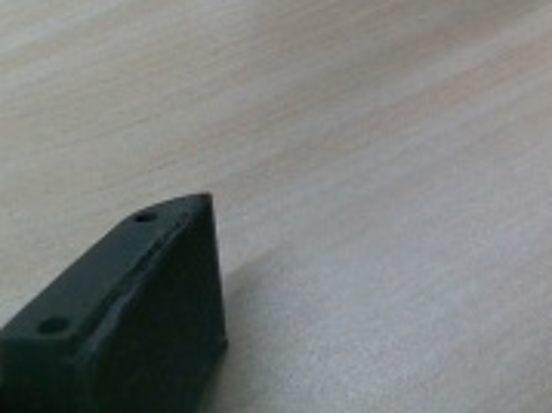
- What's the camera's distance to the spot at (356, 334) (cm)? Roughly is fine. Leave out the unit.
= 10
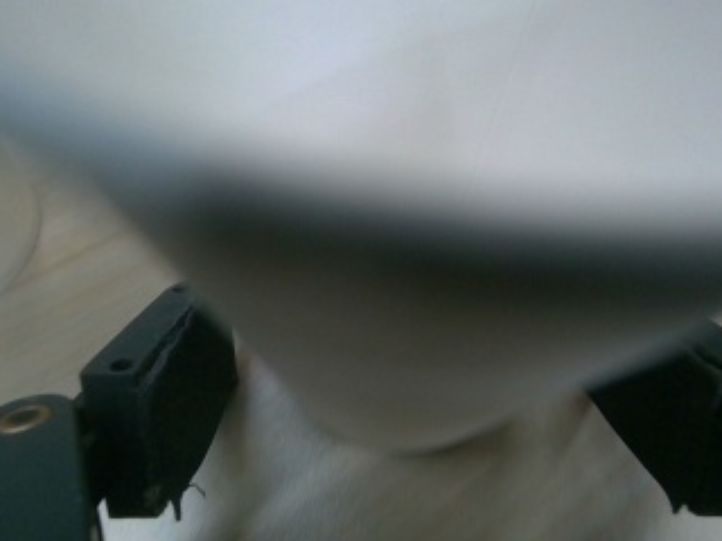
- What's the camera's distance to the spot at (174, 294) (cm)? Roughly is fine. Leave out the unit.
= 8
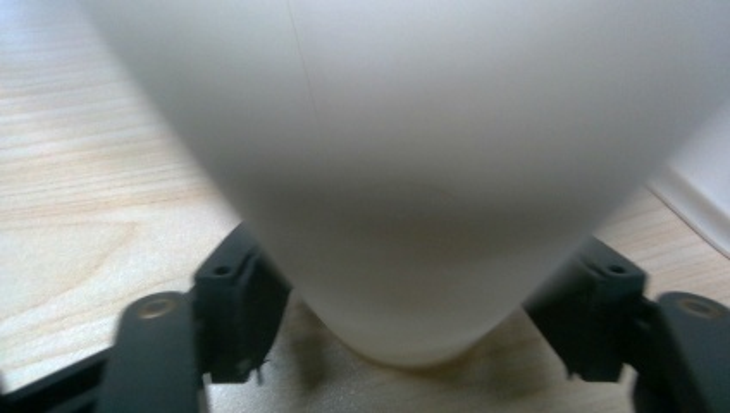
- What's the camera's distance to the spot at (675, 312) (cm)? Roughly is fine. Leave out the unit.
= 6
